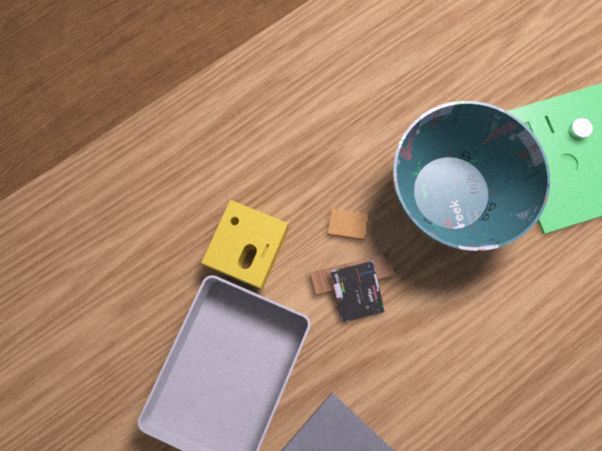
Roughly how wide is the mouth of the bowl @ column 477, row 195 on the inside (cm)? 20.5
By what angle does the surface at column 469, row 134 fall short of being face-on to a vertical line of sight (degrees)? 61
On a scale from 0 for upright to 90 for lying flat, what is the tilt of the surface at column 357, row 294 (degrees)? 76
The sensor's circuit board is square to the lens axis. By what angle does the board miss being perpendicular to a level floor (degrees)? 78
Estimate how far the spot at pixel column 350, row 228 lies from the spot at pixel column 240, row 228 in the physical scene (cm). 16.8
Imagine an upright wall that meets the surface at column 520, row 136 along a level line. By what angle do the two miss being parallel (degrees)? 13
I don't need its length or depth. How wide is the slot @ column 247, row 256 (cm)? 2.0
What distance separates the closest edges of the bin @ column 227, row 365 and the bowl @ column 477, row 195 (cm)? 19.3
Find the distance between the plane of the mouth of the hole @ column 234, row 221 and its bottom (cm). 1.8
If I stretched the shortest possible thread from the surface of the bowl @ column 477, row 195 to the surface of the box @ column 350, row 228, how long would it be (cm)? 6.0
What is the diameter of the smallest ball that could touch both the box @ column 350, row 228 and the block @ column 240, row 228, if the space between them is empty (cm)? 6.0
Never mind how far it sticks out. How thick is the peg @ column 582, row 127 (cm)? 3.0
